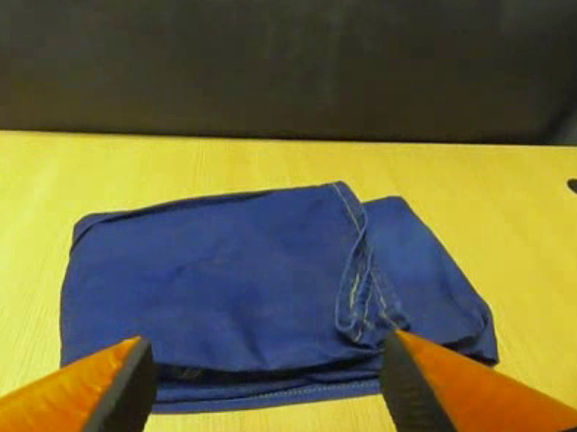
Query: The spot at (5, 34) vs the spot at (249, 281): is the first one nearer the camera?
Result: no
Query: Could you estimate how far the spot at (230, 287) is from the camera? I need it in cm. A rough figure will do.
Result: approximately 34 centimetres
Query: The blue jeans at (270, 296) and the spot at (393, 138): which one is nearer to the camera?
Result: the blue jeans at (270, 296)
